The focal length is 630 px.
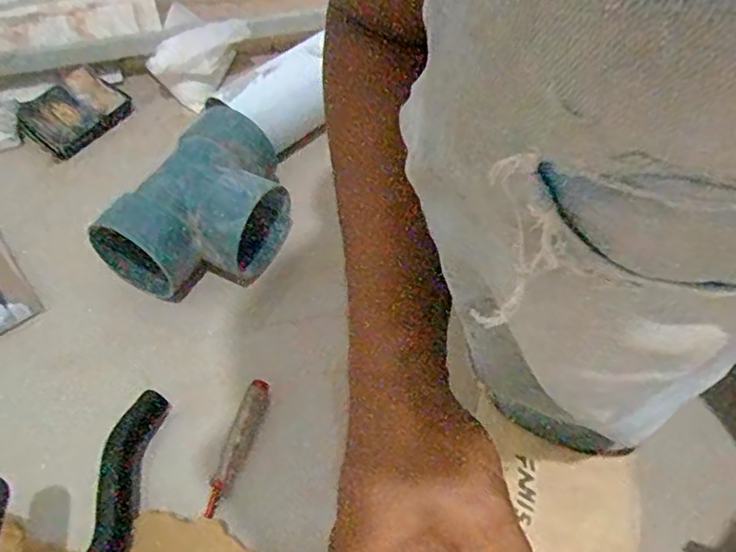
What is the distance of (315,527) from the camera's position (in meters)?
0.43

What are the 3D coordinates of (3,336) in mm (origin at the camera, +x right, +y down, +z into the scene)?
(-289, 48, 487)

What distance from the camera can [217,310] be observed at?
0.53 m

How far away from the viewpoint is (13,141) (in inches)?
24.25

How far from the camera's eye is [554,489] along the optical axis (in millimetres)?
373

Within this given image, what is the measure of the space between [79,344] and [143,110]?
0.989ft

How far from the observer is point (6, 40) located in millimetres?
687

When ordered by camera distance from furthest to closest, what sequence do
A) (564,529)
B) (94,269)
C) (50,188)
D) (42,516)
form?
(50,188) > (94,269) > (42,516) > (564,529)

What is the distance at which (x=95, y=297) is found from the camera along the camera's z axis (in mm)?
518

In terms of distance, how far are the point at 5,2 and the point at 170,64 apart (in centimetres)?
21.0

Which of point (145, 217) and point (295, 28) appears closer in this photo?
point (145, 217)

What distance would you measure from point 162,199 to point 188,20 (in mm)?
304

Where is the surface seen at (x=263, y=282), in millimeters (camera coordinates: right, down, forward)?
(-91, 6, 548)

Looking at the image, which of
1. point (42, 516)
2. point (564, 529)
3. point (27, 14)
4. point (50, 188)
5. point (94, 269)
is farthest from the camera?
point (27, 14)

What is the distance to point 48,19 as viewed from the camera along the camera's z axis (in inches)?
27.41

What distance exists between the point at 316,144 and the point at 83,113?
240mm

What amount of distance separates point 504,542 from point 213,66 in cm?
58.0

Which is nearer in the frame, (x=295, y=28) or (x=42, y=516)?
(x=42, y=516)

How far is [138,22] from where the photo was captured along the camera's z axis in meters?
0.72

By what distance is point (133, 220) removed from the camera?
46.6 cm

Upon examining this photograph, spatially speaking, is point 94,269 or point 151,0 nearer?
point 94,269

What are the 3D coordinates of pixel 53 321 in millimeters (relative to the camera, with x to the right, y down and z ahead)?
(-256, 37, 502)

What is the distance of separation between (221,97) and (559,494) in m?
0.41
